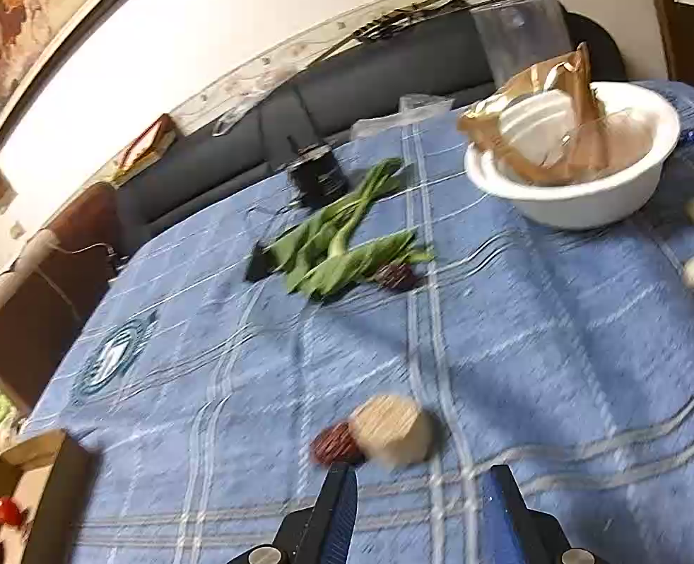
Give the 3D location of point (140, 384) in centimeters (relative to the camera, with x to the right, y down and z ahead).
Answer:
(-19.6, 8.6, 36.7)

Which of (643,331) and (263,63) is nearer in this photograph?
(643,331)

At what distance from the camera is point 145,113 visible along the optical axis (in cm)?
161.6

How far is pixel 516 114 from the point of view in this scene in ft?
0.823

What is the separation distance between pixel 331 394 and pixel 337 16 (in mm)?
1415

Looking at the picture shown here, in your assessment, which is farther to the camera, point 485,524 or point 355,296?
point 355,296

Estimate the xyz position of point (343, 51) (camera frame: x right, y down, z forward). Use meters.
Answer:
(-0.039, -0.739, 1.253)

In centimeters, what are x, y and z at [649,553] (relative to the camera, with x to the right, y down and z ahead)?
(10.1, 8.9, 9.9)

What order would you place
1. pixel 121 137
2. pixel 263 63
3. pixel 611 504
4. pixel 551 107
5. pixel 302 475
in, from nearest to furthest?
pixel 611 504 < pixel 302 475 < pixel 551 107 < pixel 263 63 < pixel 121 137

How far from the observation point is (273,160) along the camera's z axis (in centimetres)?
134.3

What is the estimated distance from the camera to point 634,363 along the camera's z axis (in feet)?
0.522

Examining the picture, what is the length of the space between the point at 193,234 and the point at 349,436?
0.525 metres

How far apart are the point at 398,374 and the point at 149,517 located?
0.615 ft

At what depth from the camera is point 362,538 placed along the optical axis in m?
0.161

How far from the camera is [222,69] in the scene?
4.776 feet

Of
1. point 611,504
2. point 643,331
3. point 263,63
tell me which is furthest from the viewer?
point 263,63

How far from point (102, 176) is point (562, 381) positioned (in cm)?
217.2

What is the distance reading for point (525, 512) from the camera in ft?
0.263

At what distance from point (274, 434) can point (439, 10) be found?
4.336ft

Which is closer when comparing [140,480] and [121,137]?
[140,480]

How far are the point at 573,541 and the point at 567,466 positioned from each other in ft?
0.103

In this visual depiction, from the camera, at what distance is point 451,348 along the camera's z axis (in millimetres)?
222

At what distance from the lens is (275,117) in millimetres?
1283
